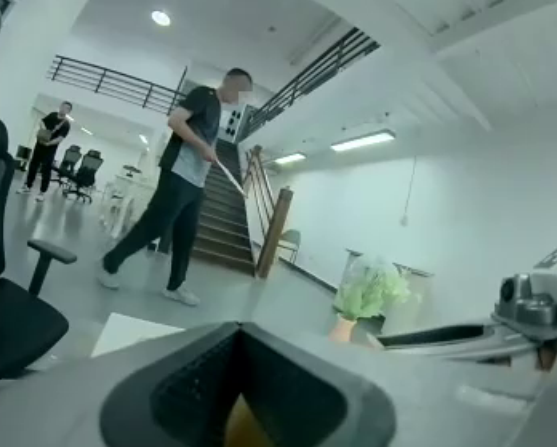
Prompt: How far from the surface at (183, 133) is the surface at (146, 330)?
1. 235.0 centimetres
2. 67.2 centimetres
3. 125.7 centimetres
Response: 3. 125.7 centimetres

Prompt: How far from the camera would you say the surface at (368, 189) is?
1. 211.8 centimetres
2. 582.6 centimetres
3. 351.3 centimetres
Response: 3. 351.3 centimetres

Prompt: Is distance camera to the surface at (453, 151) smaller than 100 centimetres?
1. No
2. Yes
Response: 1. No

